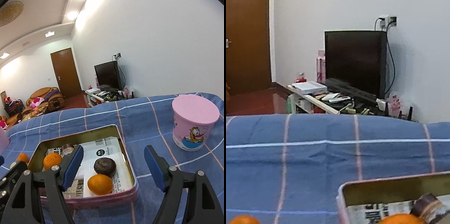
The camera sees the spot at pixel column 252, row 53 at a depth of 403 cm.
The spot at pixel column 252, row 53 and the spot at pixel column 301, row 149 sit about 416 cm from each other.
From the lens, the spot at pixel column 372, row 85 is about 162 cm away.
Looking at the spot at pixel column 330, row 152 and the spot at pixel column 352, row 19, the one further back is the spot at pixel column 352, row 19.
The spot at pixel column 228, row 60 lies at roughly 384 cm from the camera.
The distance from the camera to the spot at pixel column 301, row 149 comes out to 29 cm.
